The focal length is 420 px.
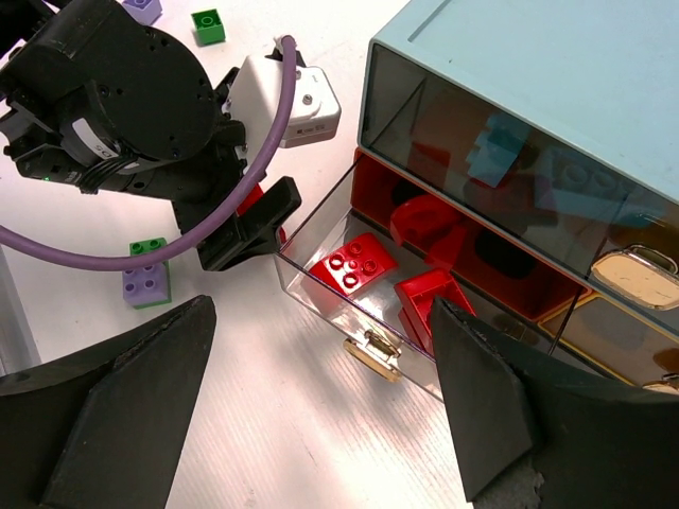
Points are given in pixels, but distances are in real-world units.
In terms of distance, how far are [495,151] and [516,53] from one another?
4.5cm

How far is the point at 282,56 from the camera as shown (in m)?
0.236

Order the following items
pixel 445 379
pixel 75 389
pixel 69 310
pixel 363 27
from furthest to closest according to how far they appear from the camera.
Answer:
pixel 363 27 > pixel 69 310 > pixel 445 379 > pixel 75 389

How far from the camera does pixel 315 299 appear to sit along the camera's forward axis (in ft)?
0.877

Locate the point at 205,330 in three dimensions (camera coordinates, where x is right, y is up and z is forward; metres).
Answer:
(-0.045, -0.023, 0.139)

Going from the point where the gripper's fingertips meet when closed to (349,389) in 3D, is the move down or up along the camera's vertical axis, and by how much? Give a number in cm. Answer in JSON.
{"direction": "down", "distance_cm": 9.3}

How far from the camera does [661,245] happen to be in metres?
0.185

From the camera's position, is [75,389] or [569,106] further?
[569,106]

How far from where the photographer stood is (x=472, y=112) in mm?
191

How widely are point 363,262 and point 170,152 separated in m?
0.142

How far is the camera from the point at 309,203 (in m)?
0.425

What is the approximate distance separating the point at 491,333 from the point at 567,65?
0.508 ft

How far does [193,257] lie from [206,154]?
0.154 m

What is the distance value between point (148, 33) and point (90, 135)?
0.167 feet

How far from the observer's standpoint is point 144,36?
174 mm

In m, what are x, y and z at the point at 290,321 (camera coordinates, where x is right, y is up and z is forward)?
(-0.045, -0.055, 0.373)

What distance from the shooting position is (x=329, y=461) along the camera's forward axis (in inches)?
12.93

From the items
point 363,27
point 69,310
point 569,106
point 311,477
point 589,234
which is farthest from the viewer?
point 363,27

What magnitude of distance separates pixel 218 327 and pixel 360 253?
159 millimetres

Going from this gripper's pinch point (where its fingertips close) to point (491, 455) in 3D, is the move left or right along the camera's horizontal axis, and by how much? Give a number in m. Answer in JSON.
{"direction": "right", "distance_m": 0.040}

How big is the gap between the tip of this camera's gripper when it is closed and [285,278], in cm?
12.2

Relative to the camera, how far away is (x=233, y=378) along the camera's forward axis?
35.1cm

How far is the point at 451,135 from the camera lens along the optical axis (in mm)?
210

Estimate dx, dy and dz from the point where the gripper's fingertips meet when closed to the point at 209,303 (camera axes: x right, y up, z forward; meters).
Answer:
(-0.039, 0.002, -0.006)

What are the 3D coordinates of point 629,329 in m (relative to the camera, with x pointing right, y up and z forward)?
(0.169, -0.040, 0.240)

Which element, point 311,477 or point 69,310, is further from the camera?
point 69,310

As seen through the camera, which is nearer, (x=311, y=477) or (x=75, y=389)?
(x=75, y=389)
